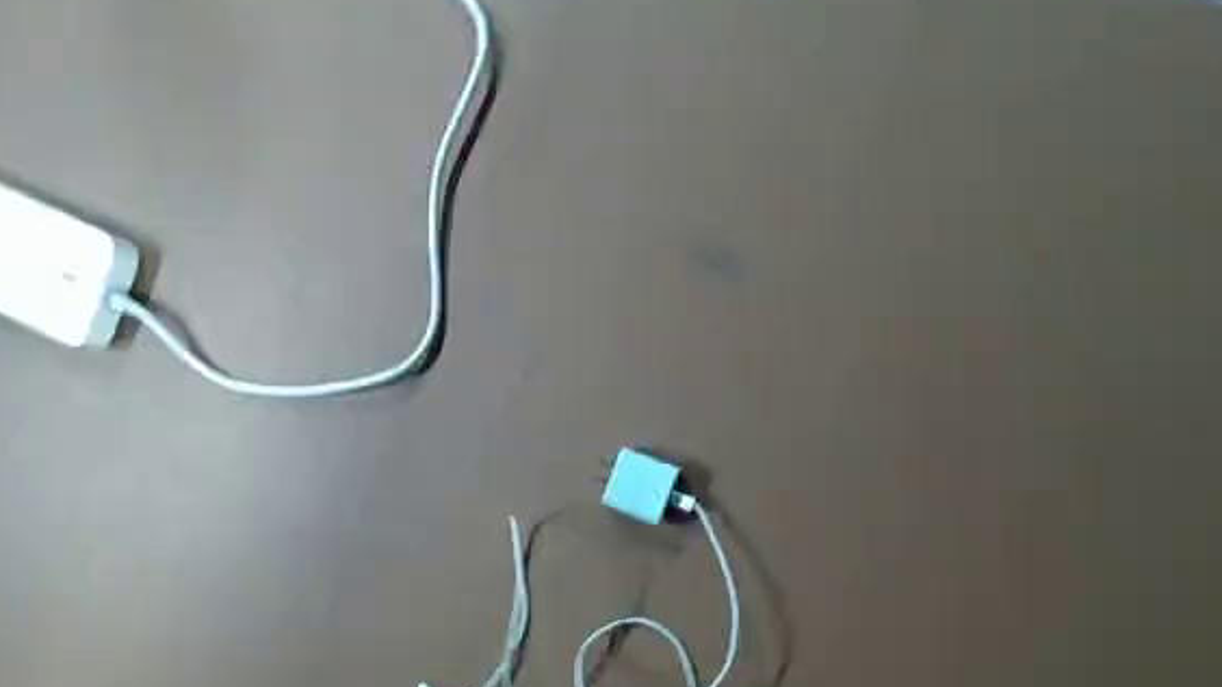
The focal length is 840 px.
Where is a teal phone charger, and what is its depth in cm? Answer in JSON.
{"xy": [644, 486], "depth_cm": 56.9}
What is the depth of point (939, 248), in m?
0.553
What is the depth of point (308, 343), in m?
0.633
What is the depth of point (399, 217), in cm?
61.7
